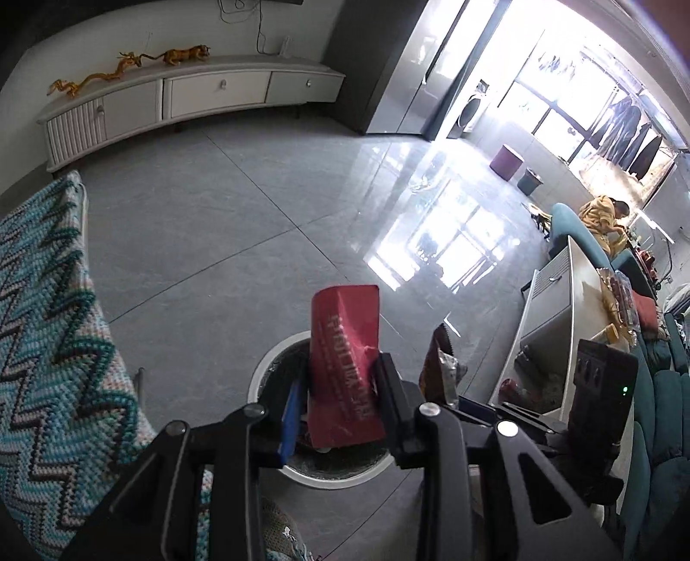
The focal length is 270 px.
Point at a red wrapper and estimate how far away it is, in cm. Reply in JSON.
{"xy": [343, 415], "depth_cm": 10.7}
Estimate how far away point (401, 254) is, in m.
1.009
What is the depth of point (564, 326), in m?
0.581
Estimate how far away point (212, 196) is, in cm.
86.5
